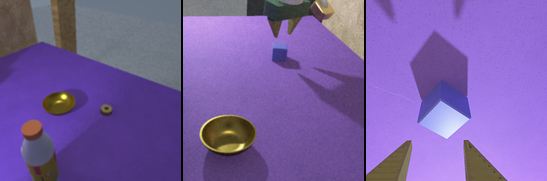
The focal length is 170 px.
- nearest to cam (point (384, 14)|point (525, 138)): point (384, 14)
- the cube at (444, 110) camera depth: 16.4cm
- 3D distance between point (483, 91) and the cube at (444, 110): 6.2cm
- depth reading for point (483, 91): 20.3cm
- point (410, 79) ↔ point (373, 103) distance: 6.1cm
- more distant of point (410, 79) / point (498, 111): point (498, 111)
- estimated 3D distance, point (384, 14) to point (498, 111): 17.2cm
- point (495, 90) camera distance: 20.3cm
